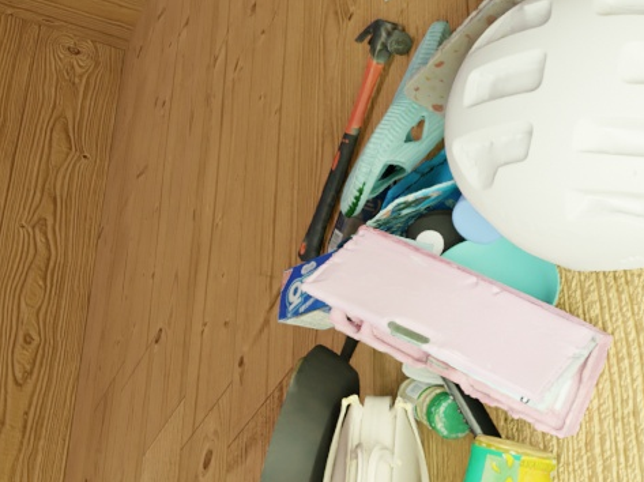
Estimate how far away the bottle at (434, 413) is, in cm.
115.7
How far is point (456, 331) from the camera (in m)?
0.914
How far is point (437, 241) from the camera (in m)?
1.103
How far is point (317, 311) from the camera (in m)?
1.134
